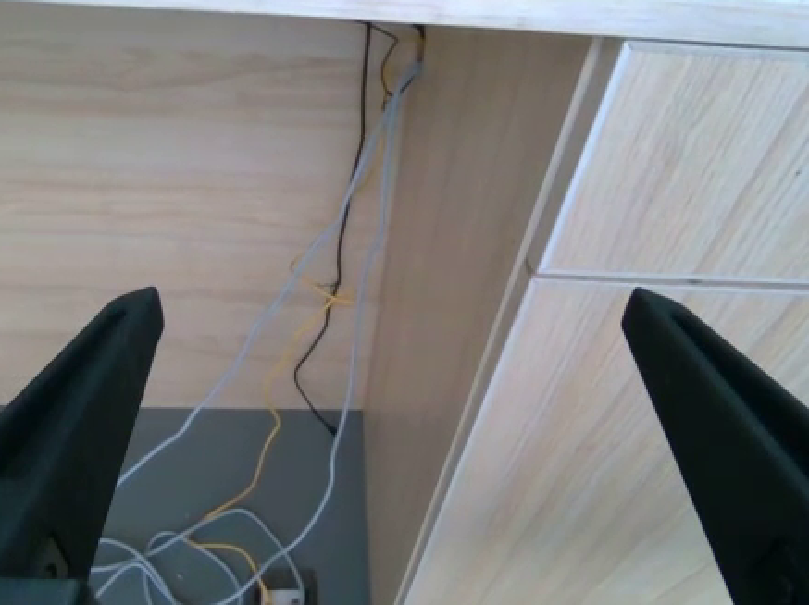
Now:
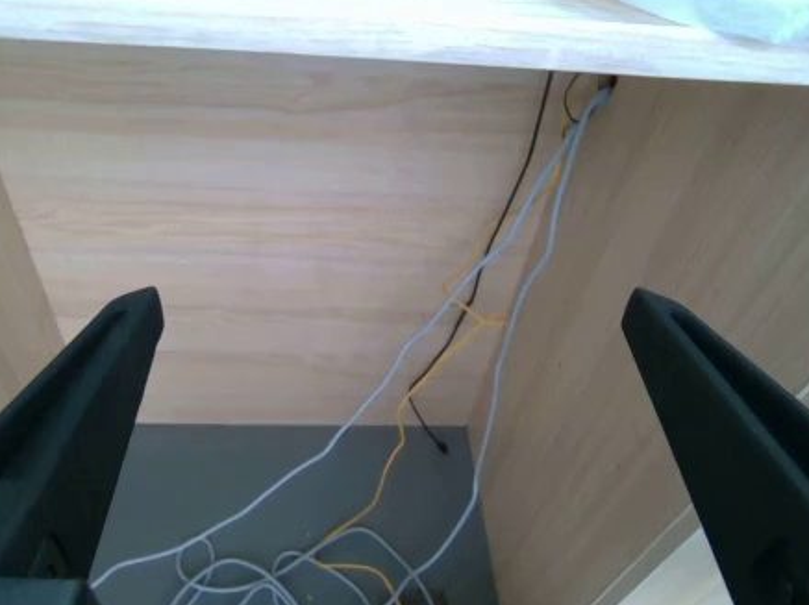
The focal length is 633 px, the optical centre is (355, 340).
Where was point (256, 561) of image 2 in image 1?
[128, 541]
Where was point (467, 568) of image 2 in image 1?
[342, 551]
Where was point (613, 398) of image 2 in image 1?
[414, 372]
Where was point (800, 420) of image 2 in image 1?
on the gripper
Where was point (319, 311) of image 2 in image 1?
[189, 292]
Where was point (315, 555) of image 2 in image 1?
[190, 536]
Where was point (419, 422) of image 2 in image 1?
[307, 406]
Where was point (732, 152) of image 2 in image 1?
[464, 116]
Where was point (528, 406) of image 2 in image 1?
[383, 386]
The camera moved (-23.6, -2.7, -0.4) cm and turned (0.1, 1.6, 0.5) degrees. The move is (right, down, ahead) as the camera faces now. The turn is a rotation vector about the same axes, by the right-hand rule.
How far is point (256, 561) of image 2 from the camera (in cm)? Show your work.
Match in image 1: (128, 541)
Lens distortion: small
With the camera's turn undone = (128, 541) rotated by (-0.1, -1.6, -0.5) degrees = (110, 546)
Disparity in x = 110 - 256 = -146 px
Pixels from centre = 110 - 355 = -245 px
Depth = (focal length * move right - pixels from centre * move ahead) / disparity = (633 * (-23.6) - (-245) * (-0.4)) / (-146) = (-14938.8 - 98) / (-146) = -15036.8 / (-146) = 103.0 cm
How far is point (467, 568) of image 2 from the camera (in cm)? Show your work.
Match in image 1: (342, 551)
Lens distortion: small
With the camera's turn undone = (342, 551) rotated by (-0.1, -1.6, -0.5) degrees = (326, 553)
Disparity in x = 326 - 467 = -141 px
Pixels from centre = 326 - 355 = -29 px
Depth = (focal length * move right - pixels from centre * move ahead) / disparity = (633 * (-23.6) - (-29) * (-0.4)) / (-141) = (-14938.8 - 11.6) / (-141) = -14950.4 / (-141) = 106.0 cm
